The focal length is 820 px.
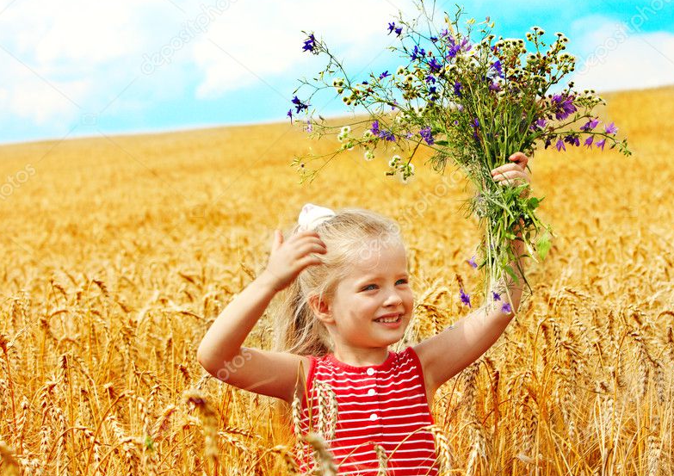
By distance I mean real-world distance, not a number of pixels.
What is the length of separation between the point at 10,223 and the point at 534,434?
16656mm

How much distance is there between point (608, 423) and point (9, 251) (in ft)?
32.8

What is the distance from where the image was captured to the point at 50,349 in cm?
394

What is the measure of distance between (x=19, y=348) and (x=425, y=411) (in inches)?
84.2

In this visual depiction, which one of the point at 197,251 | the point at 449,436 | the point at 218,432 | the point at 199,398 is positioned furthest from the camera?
the point at 197,251

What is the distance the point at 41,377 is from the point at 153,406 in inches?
42.5

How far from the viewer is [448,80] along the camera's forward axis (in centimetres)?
224

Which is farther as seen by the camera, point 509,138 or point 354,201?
point 354,201

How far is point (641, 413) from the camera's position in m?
2.80

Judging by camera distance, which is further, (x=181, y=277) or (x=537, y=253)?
(x=181, y=277)

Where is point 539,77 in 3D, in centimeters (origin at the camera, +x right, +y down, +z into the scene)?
(56, -44, 226)

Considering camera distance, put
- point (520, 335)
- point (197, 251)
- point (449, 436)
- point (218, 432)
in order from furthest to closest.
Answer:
point (197, 251)
point (520, 335)
point (449, 436)
point (218, 432)

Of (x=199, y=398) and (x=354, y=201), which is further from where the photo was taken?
(x=354, y=201)

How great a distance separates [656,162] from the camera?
2017 centimetres

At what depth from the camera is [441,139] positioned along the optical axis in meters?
2.32

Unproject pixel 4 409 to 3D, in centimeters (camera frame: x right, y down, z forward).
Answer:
(-104, 54, 259)

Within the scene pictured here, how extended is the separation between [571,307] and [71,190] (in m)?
23.5

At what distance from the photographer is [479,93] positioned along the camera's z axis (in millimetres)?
2230

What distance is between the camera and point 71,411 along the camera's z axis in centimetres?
292

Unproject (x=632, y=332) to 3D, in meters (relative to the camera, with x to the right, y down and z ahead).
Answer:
(0.94, 0.30, 2.58)

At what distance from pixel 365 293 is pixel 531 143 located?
2.15 feet

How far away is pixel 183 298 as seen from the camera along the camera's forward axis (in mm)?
5075

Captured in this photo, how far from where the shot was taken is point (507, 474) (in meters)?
2.60
